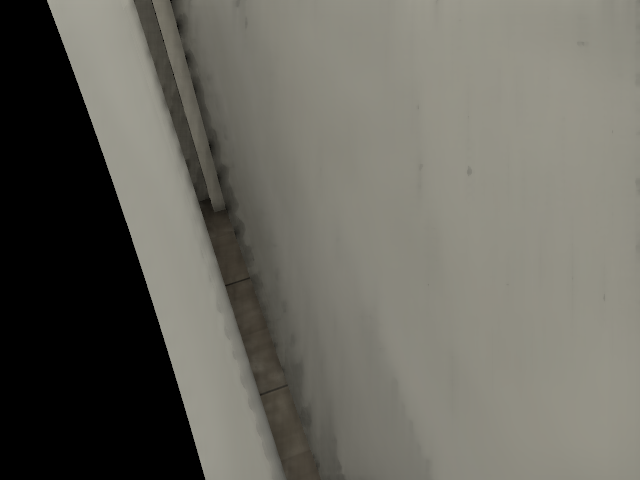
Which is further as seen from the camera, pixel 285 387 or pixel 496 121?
pixel 285 387

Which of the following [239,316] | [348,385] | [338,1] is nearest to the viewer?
[338,1]

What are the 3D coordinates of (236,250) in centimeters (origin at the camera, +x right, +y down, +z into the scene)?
(-19.9, 2.5, 146.3)

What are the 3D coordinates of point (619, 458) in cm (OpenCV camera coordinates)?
(5.4, 4.0, 11.1)

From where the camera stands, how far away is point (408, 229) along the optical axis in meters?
0.19

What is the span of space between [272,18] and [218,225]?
124.7cm

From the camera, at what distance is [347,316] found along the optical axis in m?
0.34

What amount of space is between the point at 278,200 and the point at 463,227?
334mm

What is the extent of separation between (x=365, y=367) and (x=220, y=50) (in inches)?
13.21

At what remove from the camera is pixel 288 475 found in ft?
3.77

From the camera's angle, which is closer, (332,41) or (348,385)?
(332,41)

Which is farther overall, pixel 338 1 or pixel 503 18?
pixel 338 1

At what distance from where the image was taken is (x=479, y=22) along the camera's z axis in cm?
11.2

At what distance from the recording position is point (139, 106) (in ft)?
0.17

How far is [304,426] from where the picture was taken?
112.8 centimetres

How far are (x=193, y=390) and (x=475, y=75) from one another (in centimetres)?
10.9

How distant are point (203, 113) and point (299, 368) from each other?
579 millimetres

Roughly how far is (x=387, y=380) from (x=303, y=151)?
121 millimetres

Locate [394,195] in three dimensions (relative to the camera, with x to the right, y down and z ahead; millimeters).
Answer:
(23, -14, 191)

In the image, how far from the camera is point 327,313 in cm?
40.8

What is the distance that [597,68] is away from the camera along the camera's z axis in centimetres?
8.6

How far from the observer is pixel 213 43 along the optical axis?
1.911ft

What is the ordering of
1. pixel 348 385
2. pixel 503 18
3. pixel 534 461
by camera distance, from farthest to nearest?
pixel 348 385, pixel 534 461, pixel 503 18
